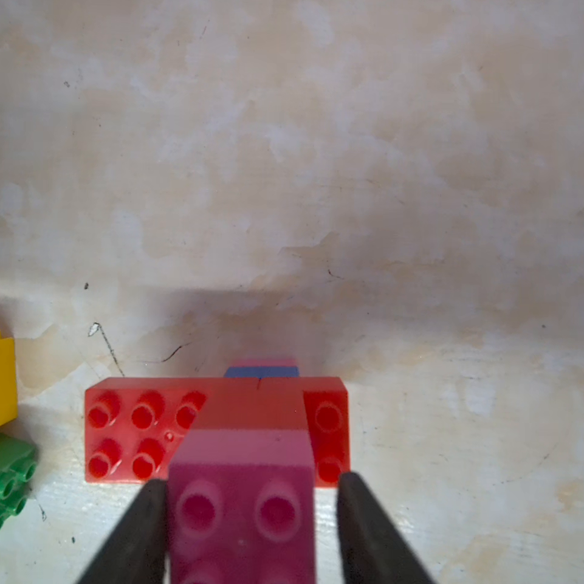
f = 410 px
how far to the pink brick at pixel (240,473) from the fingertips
roughly 15 millimeters
